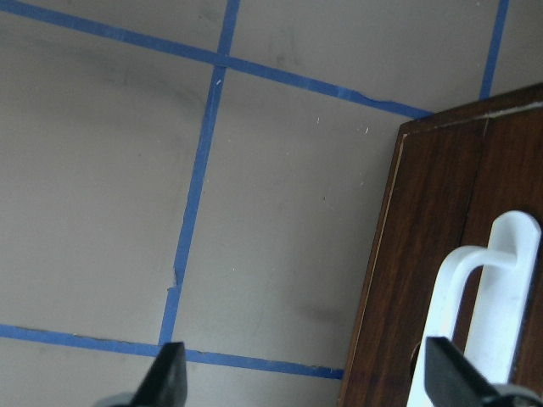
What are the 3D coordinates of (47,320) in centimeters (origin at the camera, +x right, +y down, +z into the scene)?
(-18.0, 9.5, 30.7)

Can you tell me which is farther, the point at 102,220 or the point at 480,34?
the point at 480,34

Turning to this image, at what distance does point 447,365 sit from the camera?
0.13 meters

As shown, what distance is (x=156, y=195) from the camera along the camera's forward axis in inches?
12.44

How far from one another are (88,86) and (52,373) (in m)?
0.23

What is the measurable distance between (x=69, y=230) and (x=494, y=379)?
0.976 ft

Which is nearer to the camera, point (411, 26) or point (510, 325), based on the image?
point (510, 325)

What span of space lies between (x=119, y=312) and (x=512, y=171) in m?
0.29

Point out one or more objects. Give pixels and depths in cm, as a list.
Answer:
- handle (492, 314): 18.9 cm

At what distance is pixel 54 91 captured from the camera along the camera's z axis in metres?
0.30

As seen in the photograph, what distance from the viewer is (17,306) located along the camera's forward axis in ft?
0.99

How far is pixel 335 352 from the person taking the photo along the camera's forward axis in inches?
13.85

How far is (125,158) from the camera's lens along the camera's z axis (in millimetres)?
310

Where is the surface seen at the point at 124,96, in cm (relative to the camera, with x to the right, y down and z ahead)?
(-11.9, -8.2, 30.7)

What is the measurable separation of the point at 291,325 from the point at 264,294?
37mm

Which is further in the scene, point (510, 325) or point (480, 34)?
point (480, 34)

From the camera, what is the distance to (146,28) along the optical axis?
1.008 ft

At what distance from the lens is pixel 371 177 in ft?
1.14
